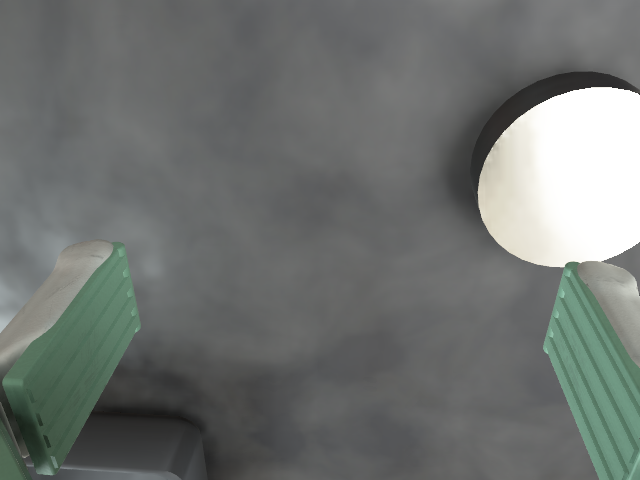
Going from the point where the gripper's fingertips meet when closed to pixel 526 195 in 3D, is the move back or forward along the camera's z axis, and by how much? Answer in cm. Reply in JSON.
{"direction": "forward", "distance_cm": 3.3}

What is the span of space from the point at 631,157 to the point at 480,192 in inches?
1.61

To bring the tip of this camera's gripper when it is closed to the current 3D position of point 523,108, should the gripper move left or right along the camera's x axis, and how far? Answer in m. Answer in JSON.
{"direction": "right", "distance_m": 0.051}

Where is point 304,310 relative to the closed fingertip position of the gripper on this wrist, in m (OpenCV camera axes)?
(-0.010, 0.014, 0.080)

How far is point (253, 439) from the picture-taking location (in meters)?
0.255

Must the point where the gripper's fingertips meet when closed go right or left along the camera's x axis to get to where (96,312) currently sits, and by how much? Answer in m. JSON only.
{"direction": "left", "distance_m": 0.050}

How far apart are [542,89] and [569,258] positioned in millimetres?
52

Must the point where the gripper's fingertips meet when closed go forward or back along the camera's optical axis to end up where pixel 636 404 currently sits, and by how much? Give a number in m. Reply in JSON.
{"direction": "back", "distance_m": 0.042}

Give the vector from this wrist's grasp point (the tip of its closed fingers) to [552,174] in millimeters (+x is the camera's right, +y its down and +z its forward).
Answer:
(61, -31, 29)

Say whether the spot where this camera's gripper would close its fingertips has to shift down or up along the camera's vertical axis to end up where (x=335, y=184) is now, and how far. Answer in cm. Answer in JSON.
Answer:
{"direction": "up", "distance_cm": 3.0}

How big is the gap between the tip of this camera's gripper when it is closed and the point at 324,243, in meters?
0.065

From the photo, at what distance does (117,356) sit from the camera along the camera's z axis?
0.426 feet

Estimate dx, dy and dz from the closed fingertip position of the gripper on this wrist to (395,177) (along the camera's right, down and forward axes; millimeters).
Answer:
(19, -32, 49)

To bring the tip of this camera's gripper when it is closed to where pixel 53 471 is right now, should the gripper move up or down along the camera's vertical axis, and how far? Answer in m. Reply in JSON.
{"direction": "down", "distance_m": 0.030}

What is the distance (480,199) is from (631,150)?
0.136 feet

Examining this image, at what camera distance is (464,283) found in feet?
0.670

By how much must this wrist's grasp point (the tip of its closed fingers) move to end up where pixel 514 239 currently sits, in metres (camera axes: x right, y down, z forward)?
(0.054, -0.012, 0.041)

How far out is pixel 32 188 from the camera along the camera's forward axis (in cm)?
19.6

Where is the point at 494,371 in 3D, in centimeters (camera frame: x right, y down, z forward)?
(6.7, 5.0, 22.4)

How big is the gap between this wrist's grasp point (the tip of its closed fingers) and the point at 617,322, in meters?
0.058
